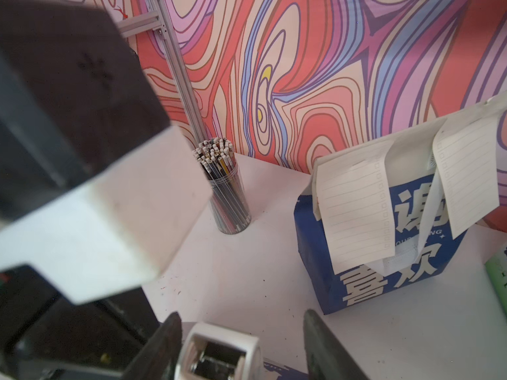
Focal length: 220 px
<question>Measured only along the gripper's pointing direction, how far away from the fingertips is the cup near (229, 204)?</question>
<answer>0.333 m</answer>
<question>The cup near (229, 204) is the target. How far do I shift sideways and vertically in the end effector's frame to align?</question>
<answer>left 0.034 m, down 0.127 m</answer>
